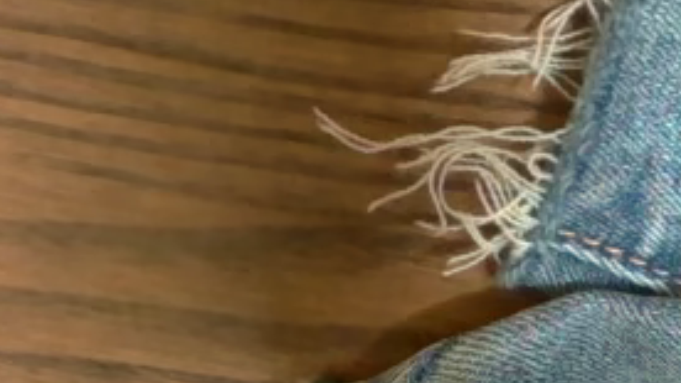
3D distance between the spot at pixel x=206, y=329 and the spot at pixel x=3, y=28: 48 millimetres
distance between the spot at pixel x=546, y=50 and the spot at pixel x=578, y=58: 4 millimetres
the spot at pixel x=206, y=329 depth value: 114 millimetres
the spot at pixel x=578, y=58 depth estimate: 94 millimetres
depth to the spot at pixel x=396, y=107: 101 millimetres
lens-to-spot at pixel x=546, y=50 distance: 95 millimetres
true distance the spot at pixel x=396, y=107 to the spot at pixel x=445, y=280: 23 millimetres
